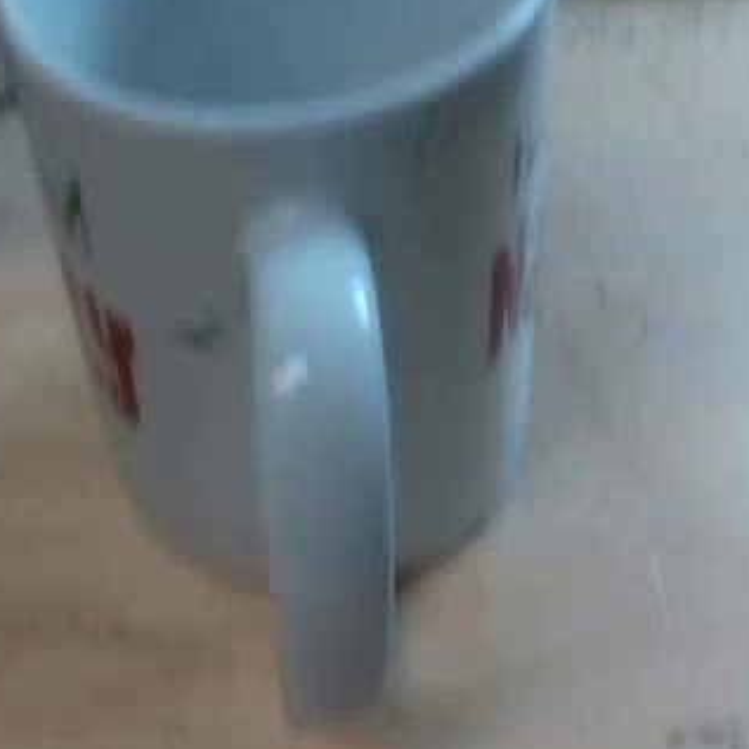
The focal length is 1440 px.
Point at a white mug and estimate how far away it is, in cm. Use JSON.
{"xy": [277, 22], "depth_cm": 25.7}
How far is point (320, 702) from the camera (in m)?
0.200
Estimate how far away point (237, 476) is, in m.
0.233
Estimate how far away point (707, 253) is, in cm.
30.5
